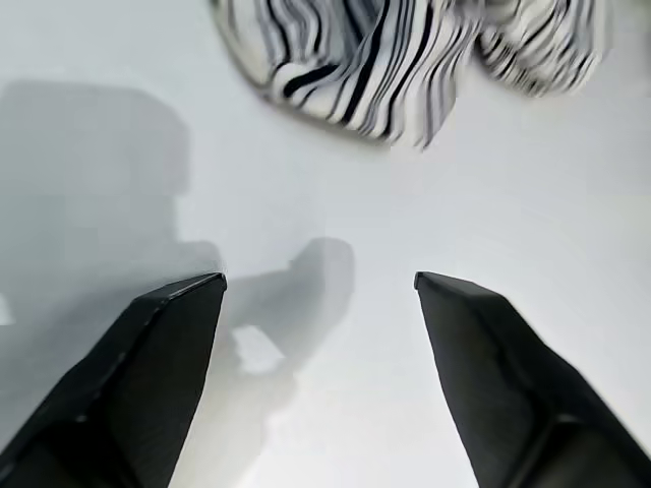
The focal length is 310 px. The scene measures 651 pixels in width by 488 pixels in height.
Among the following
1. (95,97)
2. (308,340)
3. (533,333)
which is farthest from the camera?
(308,340)

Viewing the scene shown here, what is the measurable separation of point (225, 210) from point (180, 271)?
2.6cm

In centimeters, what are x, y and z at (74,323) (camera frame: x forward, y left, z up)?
(8.2, 6.6, -1.6)

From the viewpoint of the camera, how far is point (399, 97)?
0.132 m

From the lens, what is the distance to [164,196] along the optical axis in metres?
0.097

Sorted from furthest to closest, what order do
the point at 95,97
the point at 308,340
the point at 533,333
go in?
the point at 308,340, the point at 95,97, the point at 533,333

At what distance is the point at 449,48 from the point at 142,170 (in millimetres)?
141

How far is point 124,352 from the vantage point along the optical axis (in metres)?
0.058

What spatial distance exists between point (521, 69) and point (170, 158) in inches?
9.12

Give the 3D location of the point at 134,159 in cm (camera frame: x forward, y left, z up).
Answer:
(9.2, 5.6, 3.1)

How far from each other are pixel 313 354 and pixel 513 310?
7.8 centimetres

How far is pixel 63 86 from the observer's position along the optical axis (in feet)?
0.283

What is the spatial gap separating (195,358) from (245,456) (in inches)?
2.01

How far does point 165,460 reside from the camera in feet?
0.218

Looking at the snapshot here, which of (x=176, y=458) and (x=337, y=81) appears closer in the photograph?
(x=176, y=458)

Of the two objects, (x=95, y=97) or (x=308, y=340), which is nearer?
(x=95, y=97)

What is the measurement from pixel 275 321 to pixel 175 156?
6.7 cm

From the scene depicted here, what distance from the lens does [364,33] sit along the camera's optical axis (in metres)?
0.124

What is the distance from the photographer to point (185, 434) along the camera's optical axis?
76 mm

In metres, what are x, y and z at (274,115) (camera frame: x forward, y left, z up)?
(0.121, 0.019, 0.057)

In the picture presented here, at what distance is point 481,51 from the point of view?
0.669 feet

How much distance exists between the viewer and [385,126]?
133 mm
